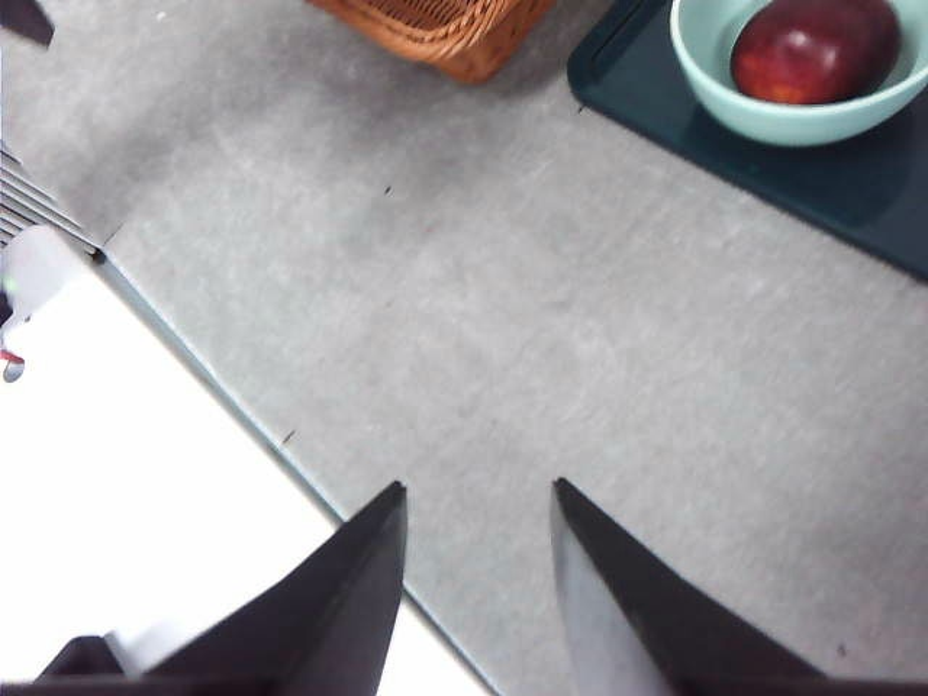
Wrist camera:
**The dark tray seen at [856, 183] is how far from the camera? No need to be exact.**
Approximately 31 cm

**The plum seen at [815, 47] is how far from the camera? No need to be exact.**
Approximately 28 cm

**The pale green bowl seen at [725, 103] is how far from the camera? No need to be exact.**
Approximately 28 cm

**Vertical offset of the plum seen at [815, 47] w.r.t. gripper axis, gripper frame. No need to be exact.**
9 cm up

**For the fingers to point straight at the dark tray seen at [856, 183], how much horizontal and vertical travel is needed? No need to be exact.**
18 cm right; 3 cm up

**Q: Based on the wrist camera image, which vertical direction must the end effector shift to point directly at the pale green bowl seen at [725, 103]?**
Up

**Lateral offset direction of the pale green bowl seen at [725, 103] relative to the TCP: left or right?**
Right

